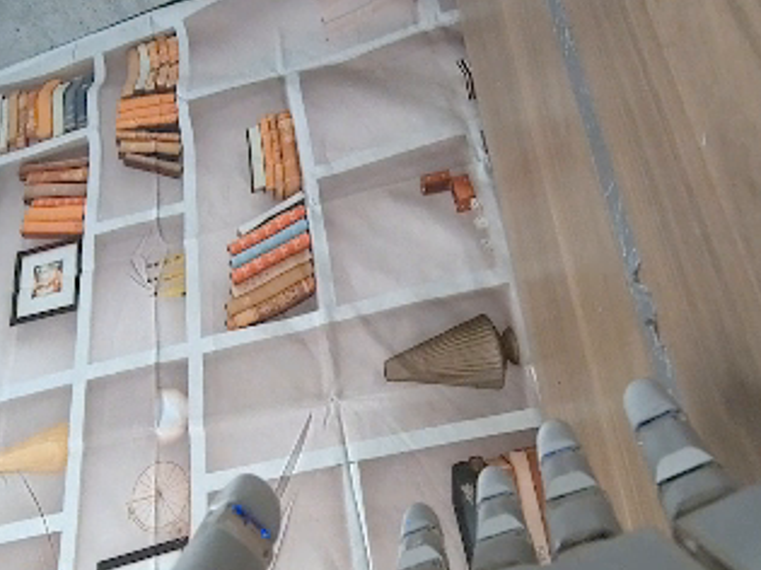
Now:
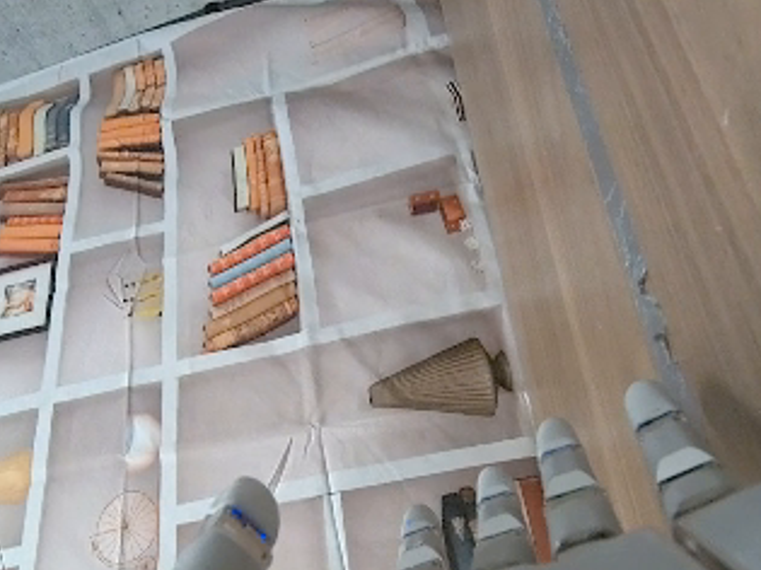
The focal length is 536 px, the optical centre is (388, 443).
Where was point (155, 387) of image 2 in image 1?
[182, 363]
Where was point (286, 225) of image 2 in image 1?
[301, 206]
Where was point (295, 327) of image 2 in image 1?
[313, 305]
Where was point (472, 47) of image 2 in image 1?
[481, 24]
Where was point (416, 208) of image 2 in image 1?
[428, 188]
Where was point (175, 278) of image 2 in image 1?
[196, 258]
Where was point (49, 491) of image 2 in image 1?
[86, 461]
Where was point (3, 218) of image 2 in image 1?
[28, 199]
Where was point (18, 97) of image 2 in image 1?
[34, 77]
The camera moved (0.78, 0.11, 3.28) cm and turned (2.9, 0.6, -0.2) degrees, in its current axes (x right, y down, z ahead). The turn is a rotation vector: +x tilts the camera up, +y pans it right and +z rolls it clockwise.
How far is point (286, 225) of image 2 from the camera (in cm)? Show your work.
Same point in image 1: (301, 206)
Lens distortion: small, but non-square pixels can throw off triangulation
Depth by eye ≈ 59.3 cm
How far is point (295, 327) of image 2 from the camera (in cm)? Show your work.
Same point in image 1: (313, 305)
Lens distortion: small, but non-square pixels can throw off triangulation
Depth by eye ≈ 54.1 cm
